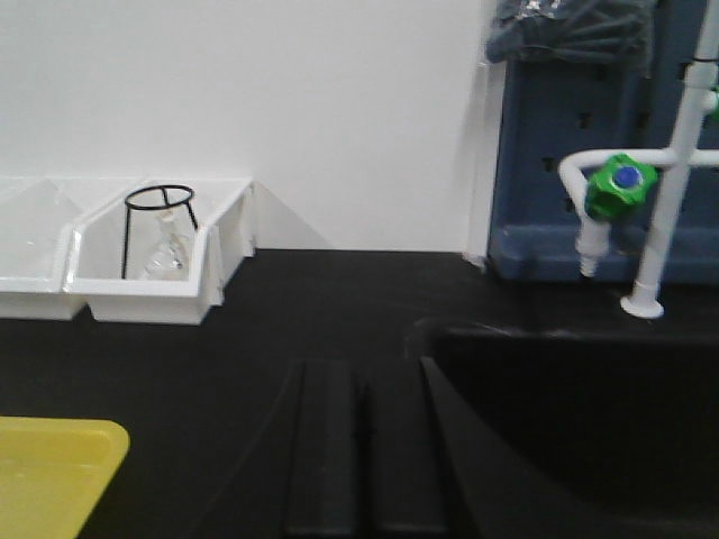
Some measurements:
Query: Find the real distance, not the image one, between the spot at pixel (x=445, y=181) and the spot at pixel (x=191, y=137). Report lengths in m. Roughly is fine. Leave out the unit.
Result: 0.36
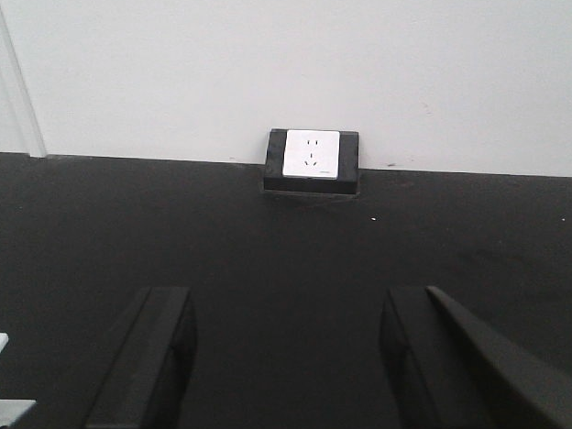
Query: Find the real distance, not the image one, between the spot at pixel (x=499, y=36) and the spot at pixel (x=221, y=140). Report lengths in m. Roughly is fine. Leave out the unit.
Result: 0.45
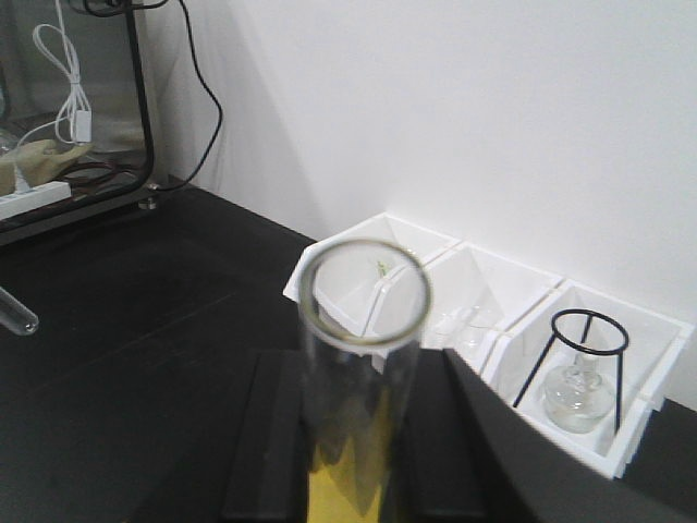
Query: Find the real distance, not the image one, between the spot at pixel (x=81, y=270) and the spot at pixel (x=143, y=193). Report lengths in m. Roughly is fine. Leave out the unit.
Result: 0.25
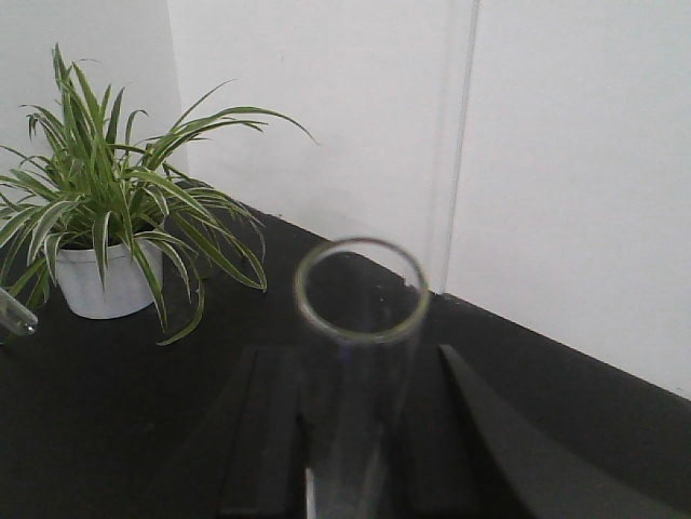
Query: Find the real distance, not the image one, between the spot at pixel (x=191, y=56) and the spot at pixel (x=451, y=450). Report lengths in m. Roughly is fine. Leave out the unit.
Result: 1.19
